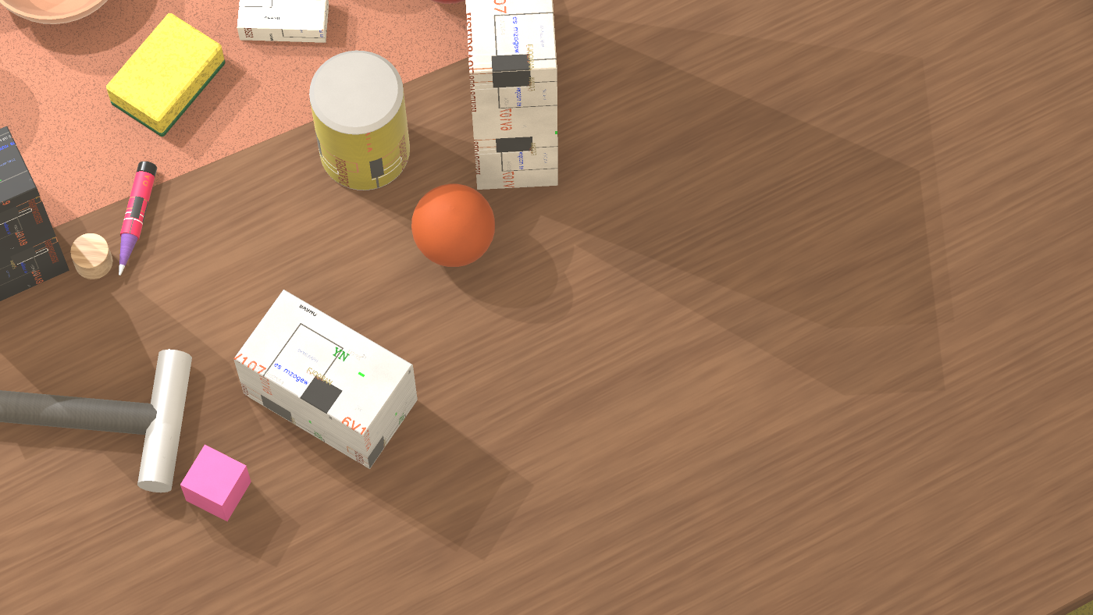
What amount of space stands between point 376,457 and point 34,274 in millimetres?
314

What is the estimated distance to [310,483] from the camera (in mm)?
2238

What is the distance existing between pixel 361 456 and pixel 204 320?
0.592ft

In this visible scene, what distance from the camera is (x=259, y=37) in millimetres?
2386

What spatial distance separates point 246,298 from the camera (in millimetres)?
2301

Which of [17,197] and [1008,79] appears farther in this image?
[1008,79]

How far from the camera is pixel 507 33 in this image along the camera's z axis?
7.094 feet

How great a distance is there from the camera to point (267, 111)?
7.764 ft

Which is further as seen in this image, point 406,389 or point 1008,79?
point 1008,79

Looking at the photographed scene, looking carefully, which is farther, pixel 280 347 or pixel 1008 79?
pixel 1008 79

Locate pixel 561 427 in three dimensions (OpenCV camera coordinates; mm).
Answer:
(12, 94, 2255)

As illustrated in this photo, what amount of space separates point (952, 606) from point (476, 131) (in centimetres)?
51.9

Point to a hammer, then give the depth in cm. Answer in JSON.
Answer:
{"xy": [119, 417], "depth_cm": 223.5}

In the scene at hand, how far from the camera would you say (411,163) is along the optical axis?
2347mm

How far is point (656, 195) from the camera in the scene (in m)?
2.334

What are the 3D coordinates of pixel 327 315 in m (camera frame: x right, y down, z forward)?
(-0.169, 0.006, 2.212)

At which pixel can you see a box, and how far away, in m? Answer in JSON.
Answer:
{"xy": [283, 20], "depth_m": 2.374}

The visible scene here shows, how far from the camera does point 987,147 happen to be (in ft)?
7.707

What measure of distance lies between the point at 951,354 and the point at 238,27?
64.3 cm
